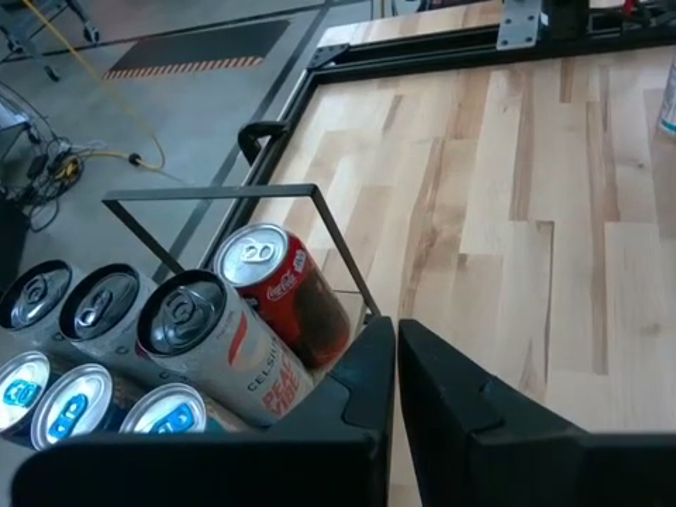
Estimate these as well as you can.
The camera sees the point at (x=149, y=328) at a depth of 0.25 metres.
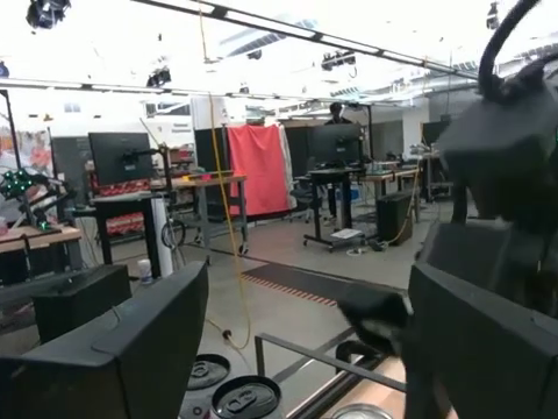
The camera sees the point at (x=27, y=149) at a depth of 3.57 metres.
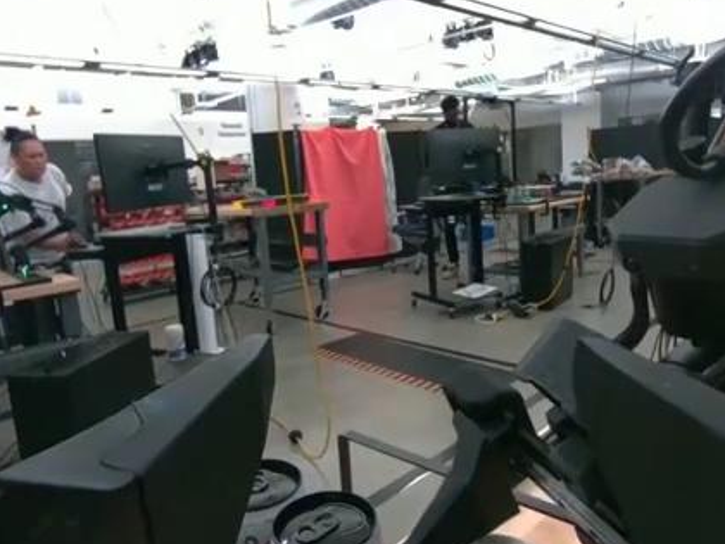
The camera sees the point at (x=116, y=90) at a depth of 4.91 metres.
